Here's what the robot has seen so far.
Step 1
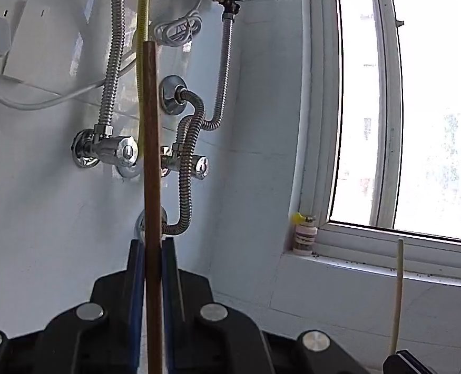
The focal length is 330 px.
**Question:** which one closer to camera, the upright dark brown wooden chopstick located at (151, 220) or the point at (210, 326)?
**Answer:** point at (210, 326)

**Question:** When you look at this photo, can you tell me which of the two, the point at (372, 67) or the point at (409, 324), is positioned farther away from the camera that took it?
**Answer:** point at (372, 67)

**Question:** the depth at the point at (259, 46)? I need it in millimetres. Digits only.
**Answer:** 673

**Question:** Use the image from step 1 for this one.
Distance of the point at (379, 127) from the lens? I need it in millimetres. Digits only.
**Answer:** 654

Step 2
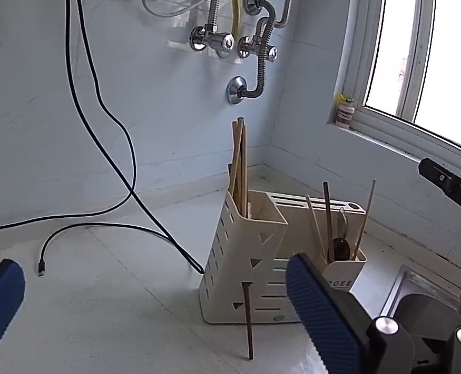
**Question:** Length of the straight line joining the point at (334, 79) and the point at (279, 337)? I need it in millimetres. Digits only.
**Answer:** 628

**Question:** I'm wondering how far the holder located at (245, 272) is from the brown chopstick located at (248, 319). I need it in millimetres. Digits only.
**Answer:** 63

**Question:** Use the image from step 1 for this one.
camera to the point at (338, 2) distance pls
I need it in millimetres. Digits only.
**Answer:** 681

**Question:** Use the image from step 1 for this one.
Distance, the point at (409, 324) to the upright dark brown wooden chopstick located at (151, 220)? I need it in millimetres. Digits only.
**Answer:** 583

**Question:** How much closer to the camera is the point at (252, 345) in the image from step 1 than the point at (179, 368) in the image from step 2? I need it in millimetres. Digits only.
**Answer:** 264

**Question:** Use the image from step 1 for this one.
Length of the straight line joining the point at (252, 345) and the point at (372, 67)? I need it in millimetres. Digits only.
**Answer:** 744

